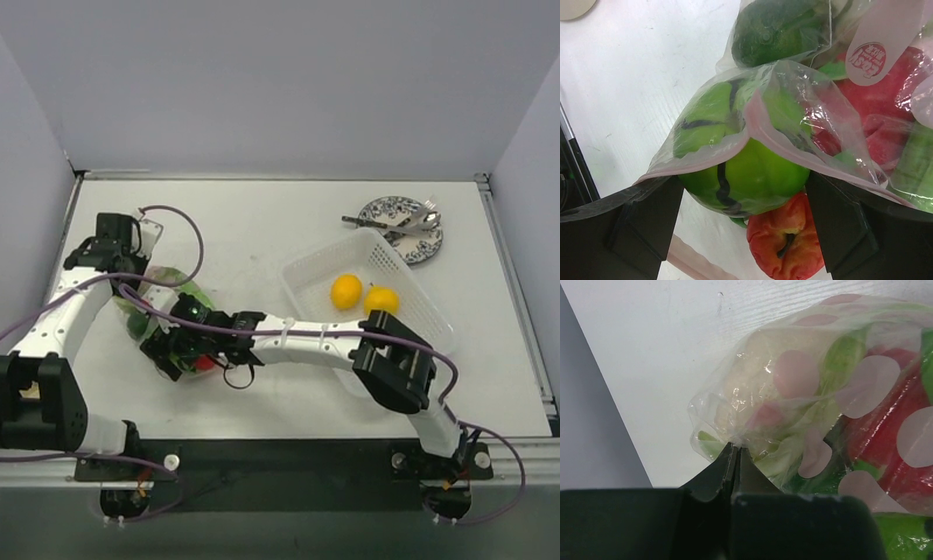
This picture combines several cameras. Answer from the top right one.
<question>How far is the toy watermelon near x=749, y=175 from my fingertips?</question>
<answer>43mm</answer>
